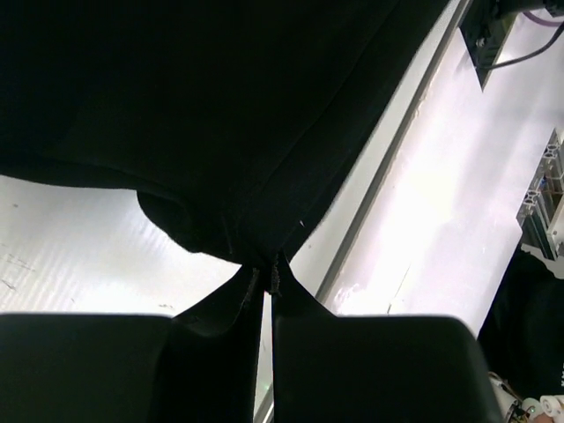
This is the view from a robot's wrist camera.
If you stretched a string from the clothing at [220, 106] straight to the spot at pixel [442, 270], how long would it be?

approximately 19.9 inches

Is the camera closer to the spot at pixel [194, 154] than to the spot at pixel [392, 238]?

yep

Please determine how far apart the spot at pixel [194, 154] and the spot at pixel [537, 211] are.

approximately 34.4 inches

Would you say the spot at pixel [537, 211] lies more than 62 inches from where the camera is?

nope

Compare the depth of the clothing at [220, 106] and the spot at pixel [307, 355]; which is closer to the camera?

the spot at pixel [307, 355]

In this picture, how far from the camera is the spot at pixel [152, 188]?

approximately 8.1 inches

Depth to the spot at pixel [442, 270], please.

approximately 23.0 inches

Is the separation between the spot at pixel [217, 38] and the camera under 12 inches?

yep

